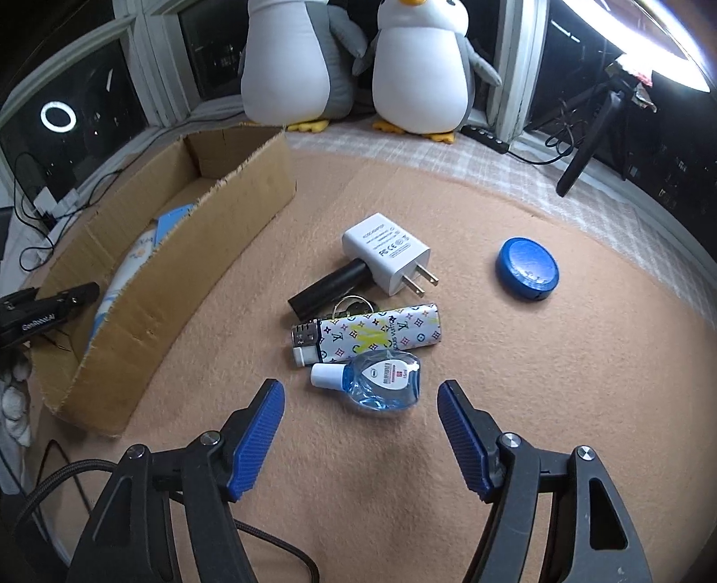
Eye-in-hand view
The spot at pixel (507, 106) lies at roughly 9.6 in from the camera.
The spot at pixel (509, 141) appears at a camera distance of 11.3 in.
In camera coordinates, the spot at pixel (514, 415) has a depth of 5.1 in.
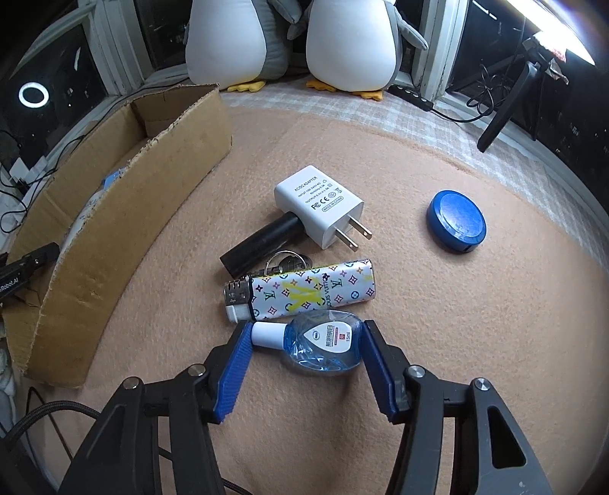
The spot at pixel (110, 316) lies at roughly 4.9 in from the camera.
The spot at pixel (461, 307) appears at a camera distance of 4.9 in.
In camera coordinates, the spot at pixel (156, 302) has a depth of 5.2 in.
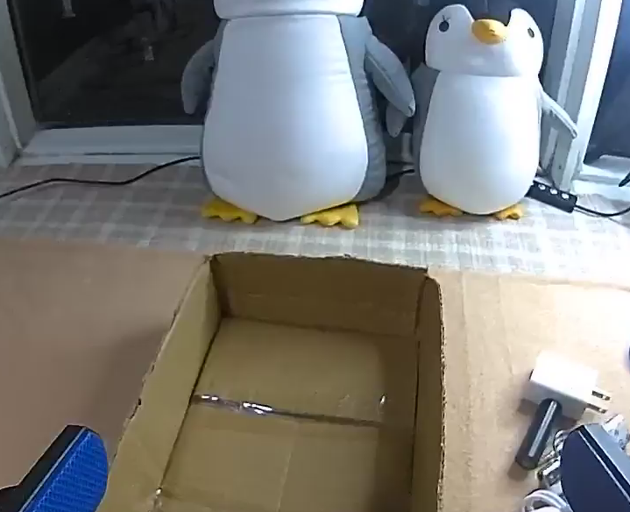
The spot at pixel (244, 53) lies at roughly 17.0 in from the camera.
The spot at pixel (598, 5) appears at a camera distance of 16.6 in.
In camera coordinates, the spot at pixel (47, 89) has a depth of 24.5 in.
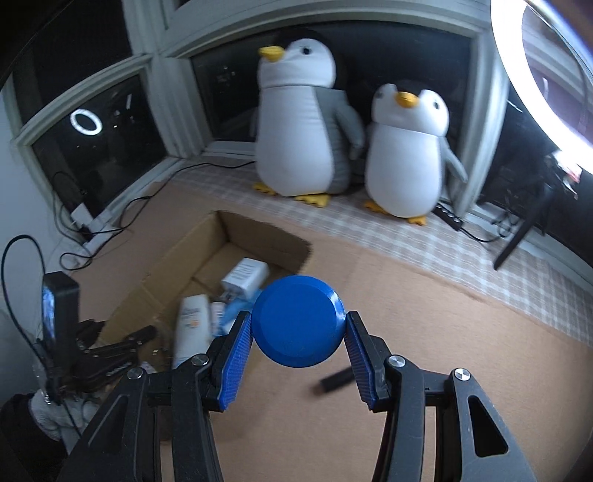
The spot at pixel (122, 178) lies at roughly 18.9 in from the camera.
The spot at pixel (397, 241) appears at a camera distance of 12.3 in.
In camera coordinates, the spot at pixel (239, 230) has a depth of 12.2 in.
